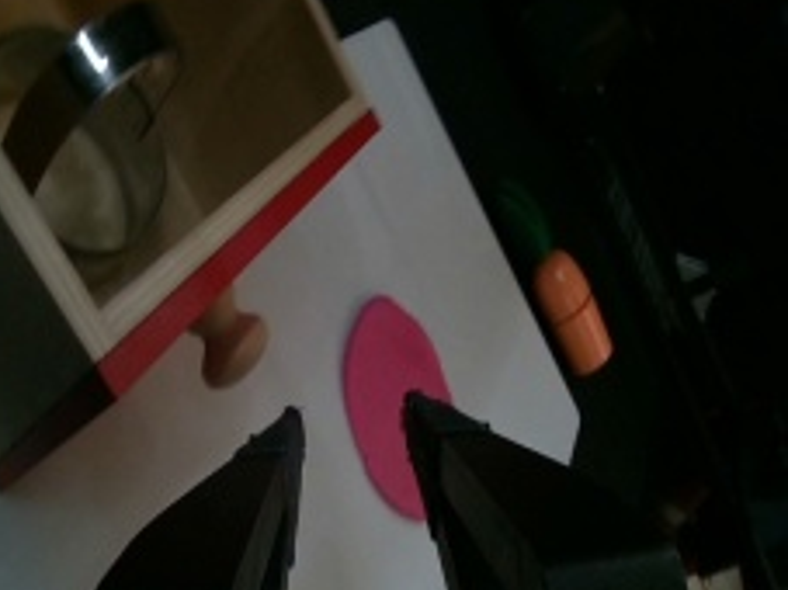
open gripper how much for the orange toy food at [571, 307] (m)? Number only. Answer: 0.036
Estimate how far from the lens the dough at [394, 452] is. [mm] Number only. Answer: 262
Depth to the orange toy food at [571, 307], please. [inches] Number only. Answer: 16.1
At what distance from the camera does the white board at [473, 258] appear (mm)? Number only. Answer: 370
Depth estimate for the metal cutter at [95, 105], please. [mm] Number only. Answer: 119
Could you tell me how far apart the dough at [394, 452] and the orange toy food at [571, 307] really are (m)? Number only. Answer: 0.217
